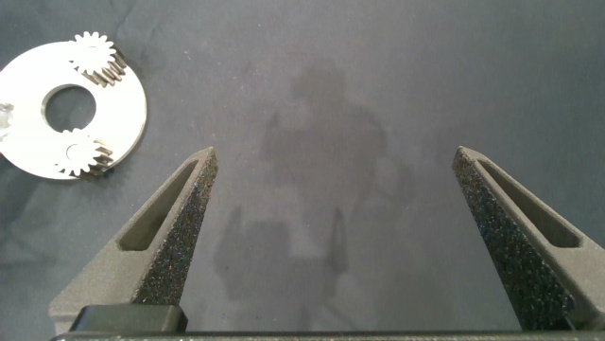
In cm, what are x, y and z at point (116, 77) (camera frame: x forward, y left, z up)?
(30.3, 18.9, 9.3)

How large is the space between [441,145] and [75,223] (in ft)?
1.28

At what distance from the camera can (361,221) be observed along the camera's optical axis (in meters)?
0.33

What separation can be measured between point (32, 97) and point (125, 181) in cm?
11.7

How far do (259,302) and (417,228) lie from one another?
184 mm

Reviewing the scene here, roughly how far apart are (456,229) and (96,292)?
351mm

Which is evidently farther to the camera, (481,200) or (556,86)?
(556,86)

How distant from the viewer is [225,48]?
33.5 centimetres

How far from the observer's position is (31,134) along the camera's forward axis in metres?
0.29

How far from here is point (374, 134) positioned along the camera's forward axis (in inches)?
13.57

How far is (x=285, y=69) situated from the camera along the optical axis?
13.43 inches

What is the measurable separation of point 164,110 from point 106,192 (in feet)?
0.32

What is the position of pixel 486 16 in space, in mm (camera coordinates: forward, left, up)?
(389, -229, 197)

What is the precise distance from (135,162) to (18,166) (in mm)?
99

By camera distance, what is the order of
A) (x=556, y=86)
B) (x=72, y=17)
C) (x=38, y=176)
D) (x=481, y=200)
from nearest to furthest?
(x=481, y=200)
(x=38, y=176)
(x=72, y=17)
(x=556, y=86)

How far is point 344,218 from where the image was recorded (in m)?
0.33

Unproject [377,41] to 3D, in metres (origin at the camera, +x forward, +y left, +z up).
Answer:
(0.362, -0.084, 0.153)

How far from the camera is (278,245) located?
31.4 centimetres

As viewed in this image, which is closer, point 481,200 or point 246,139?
point 481,200

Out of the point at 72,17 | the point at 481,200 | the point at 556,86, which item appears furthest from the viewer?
the point at 556,86

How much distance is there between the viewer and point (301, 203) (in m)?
0.32

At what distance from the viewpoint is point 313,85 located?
1.124ft

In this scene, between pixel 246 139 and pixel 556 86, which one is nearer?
pixel 246 139
